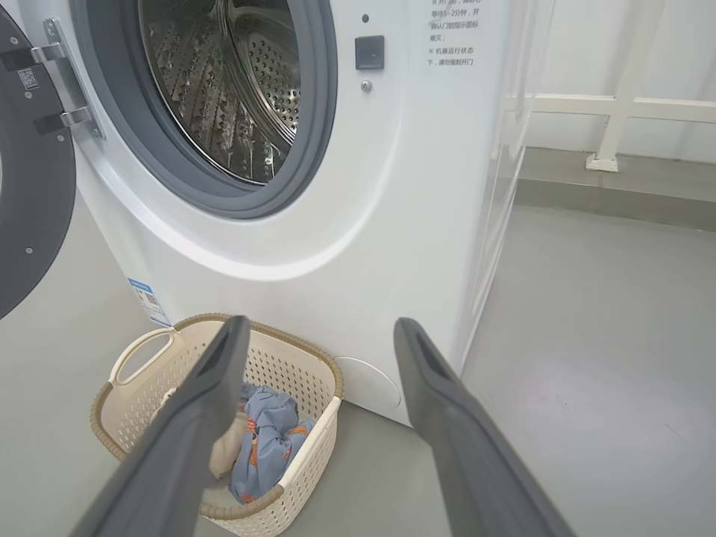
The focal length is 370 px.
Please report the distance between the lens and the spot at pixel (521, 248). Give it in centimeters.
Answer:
84.7 centimeters or so.
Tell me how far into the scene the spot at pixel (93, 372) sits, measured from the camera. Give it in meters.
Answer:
Looks like 0.604 meters.
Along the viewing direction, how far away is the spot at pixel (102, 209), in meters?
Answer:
0.508 meters or so.
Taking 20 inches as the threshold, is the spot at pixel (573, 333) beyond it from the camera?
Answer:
yes
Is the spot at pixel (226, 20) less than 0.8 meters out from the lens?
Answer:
yes
